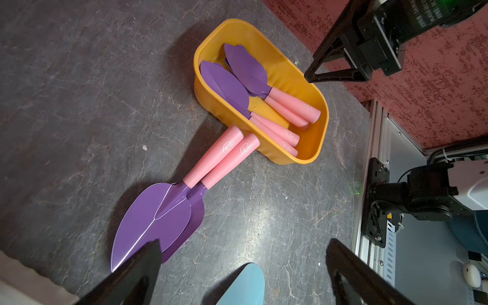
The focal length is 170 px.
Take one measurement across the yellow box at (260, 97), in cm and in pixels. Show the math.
Real size ≈ 24.5 cm
Edge pixels: (202, 41), (319, 153)
Apparent size = √((319 - 202)² + (153 - 41)²) = 162 px
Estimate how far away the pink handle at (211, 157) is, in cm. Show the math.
Real size ≈ 10.1 cm
Edge pixels: (186, 184), (239, 129)
Apparent size = √((239 - 186)² + (184 - 129)²) = 76 px
Depth = focal length · real size / apparent size = 170 · 10.1 / 76 = 22.6 cm
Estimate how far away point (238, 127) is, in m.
0.270
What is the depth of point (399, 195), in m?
0.361
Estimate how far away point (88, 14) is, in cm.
25.2
